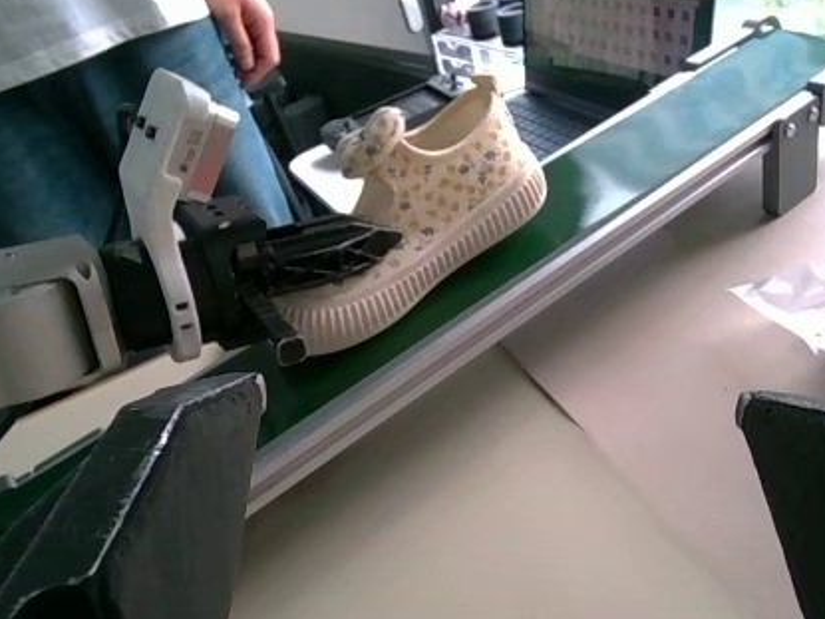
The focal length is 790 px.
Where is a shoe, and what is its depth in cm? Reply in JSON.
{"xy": [428, 192], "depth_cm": 37.6}
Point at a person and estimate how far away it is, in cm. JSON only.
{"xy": [20, 8], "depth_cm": 69.5}
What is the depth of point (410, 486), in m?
0.375
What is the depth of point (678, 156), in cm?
41.7
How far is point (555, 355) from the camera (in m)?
0.417
